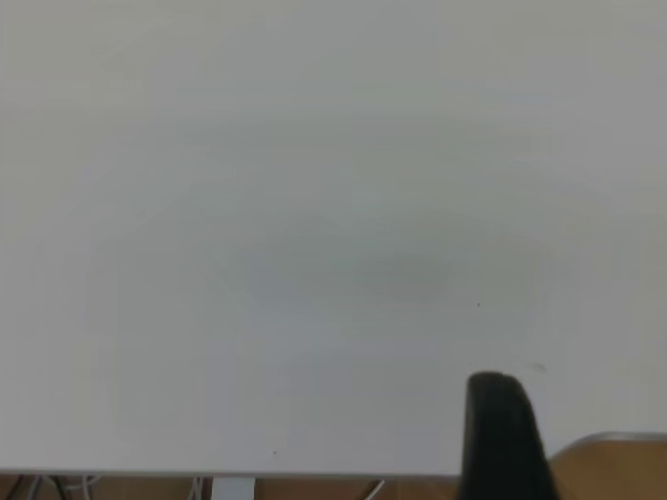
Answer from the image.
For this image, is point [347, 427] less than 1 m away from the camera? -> yep
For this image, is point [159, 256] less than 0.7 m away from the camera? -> yep
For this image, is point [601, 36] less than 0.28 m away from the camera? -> nope
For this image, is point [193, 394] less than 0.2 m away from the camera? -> nope
